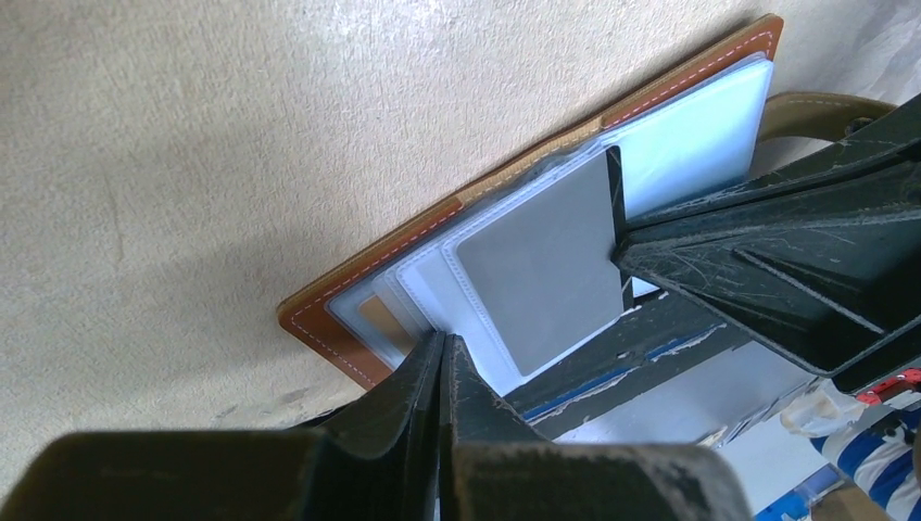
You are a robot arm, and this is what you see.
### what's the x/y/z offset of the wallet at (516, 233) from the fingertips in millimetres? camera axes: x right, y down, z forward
[22, -33, -13]

